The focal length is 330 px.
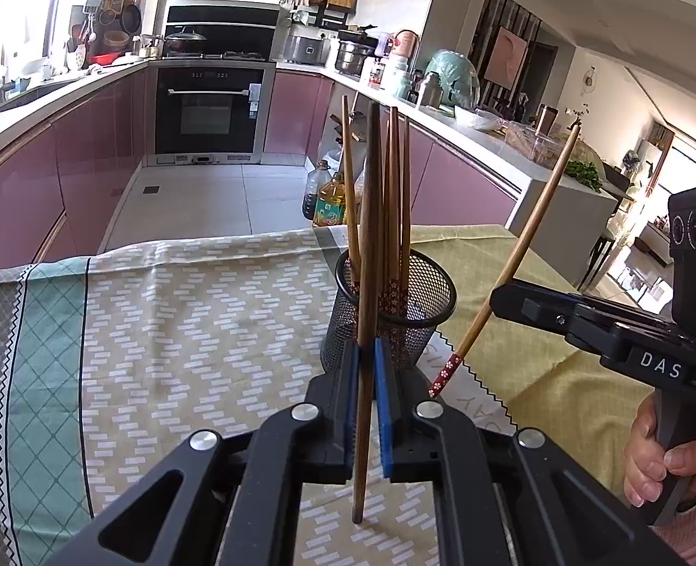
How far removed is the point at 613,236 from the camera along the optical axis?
1.674m

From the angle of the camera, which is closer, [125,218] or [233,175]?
[125,218]

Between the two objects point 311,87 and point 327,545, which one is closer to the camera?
point 327,545

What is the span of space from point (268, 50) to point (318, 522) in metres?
2.756

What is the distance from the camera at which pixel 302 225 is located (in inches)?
70.87

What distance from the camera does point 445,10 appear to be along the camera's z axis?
50.62 inches

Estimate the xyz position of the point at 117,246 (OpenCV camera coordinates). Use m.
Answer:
(-1.136, -0.160, 1.323)

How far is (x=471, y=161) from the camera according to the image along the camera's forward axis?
2.775 feet

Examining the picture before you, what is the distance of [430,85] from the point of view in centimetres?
118.6

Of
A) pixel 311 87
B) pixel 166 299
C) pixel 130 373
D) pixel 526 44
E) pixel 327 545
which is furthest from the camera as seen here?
pixel 526 44

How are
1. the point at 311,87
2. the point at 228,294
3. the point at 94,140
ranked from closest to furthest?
the point at 228,294
the point at 94,140
the point at 311,87

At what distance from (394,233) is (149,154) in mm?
2353

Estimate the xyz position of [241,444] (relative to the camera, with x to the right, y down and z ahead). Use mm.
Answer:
(-28, 42, 75)

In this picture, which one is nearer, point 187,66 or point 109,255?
point 109,255

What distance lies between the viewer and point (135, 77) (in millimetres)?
1369

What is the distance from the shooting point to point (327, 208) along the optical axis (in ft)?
5.485

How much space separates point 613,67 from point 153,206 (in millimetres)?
5943

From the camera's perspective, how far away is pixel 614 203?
88.6 centimetres

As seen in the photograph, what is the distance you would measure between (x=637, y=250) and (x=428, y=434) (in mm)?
4999

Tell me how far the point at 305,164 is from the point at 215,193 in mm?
809

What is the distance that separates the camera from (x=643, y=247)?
3.088 metres

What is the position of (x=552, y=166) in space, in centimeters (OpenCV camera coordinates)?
(64.6, -36.2, 85.1)

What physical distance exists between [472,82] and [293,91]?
1229 millimetres
